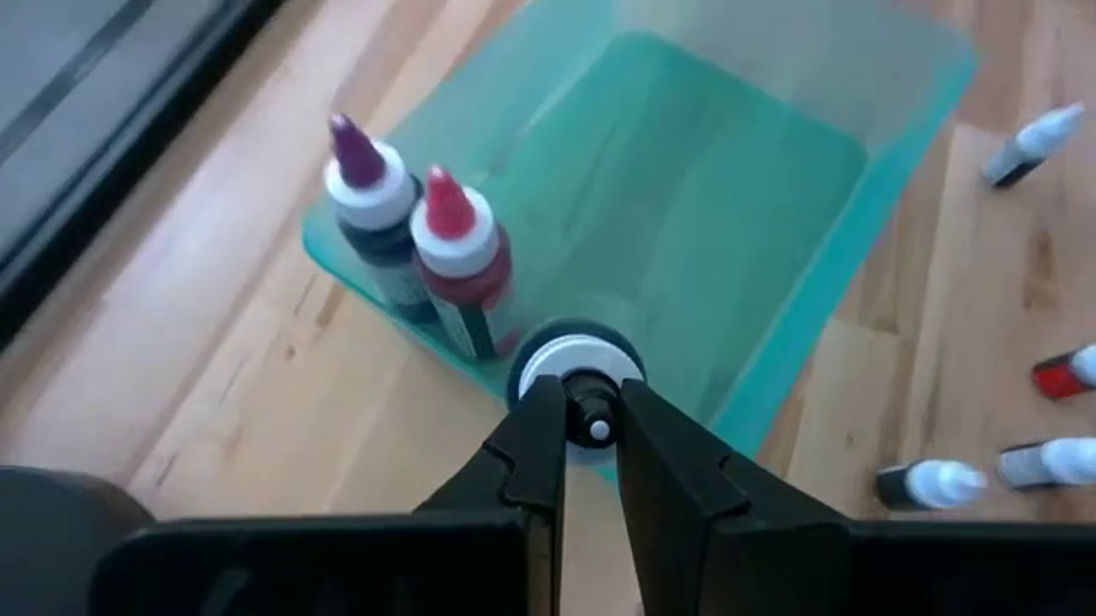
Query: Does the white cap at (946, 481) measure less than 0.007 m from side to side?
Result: No
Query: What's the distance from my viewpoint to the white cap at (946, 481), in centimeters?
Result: 20.2 cm.
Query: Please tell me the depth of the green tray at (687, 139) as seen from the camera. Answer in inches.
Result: Somewhere near 12.3 in.
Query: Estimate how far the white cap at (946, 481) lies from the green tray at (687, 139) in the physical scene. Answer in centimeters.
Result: Estimated: 20.7 cm.
